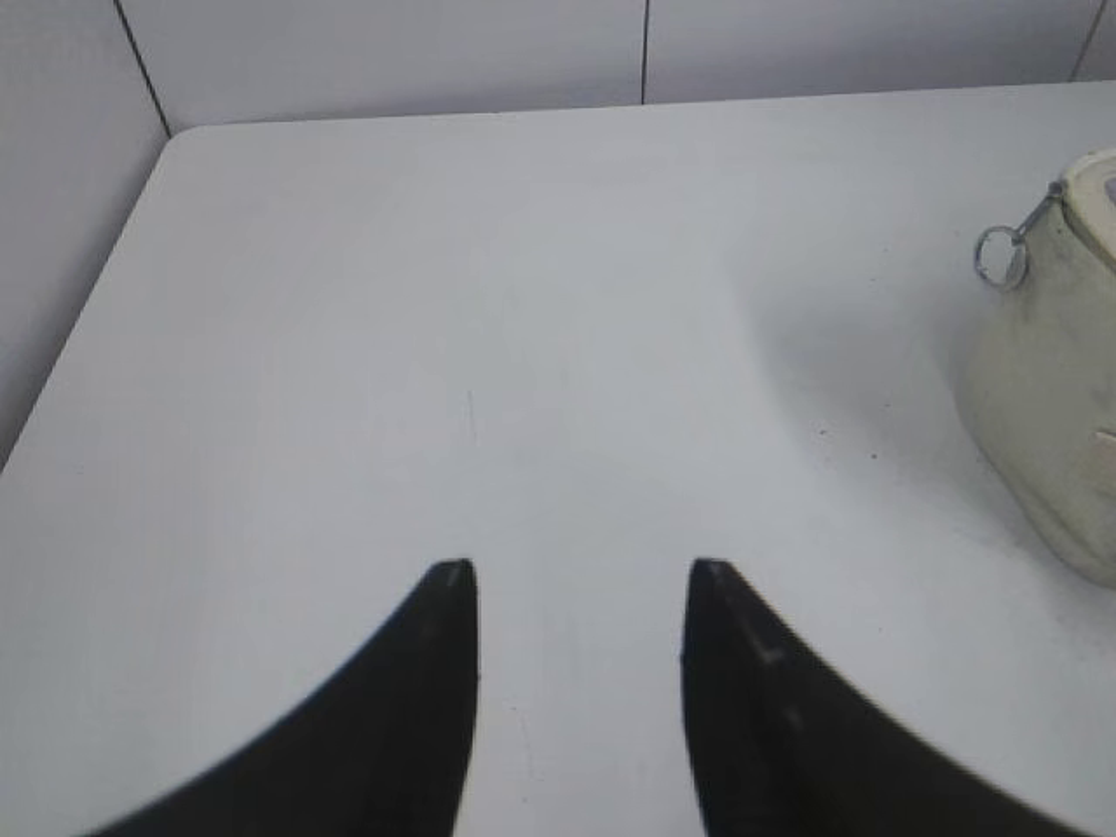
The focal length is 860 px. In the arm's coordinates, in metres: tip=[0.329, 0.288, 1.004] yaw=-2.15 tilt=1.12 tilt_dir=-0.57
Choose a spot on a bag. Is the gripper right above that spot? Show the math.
Bag: at (1057, 386)
Spot straight below the gripper: below the image
Gap right in the image ≈ 0.206 m
Gap up in the image ≈ 0.200 m
Image right, in the arm's axes = (cos(yaw), sin(yaw)) = (cos(-2.15), sin(-2.15)) = (-0.547, -0.837)
Image up, in the arm's axes = (-sin(yaw), cos(yaw)) = (0.837, -0.547)
Move = gap right × image right + gap up × image up = 0.206 × (-0.547, -0.837) + 0.200 × (0.837, -0.547) = (0.055, -0.282) m
Goal = tip + move = (0.329, 0.288) + (0.055, -0.282) = (0.384, 0.006) m
Distance to move = √(0.055² + (-0.282)²) = 0.287 m
Lined up (within 0.02 m)? 0.287 ≥ 0.02, so no
